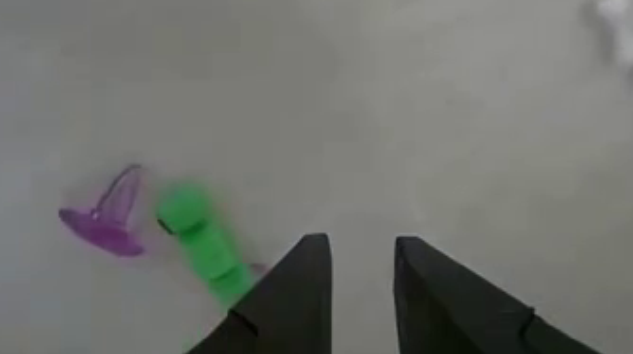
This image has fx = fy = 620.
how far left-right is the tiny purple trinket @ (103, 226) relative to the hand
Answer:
6.6 cm left
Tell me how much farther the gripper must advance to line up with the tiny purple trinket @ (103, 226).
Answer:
5.2 cm
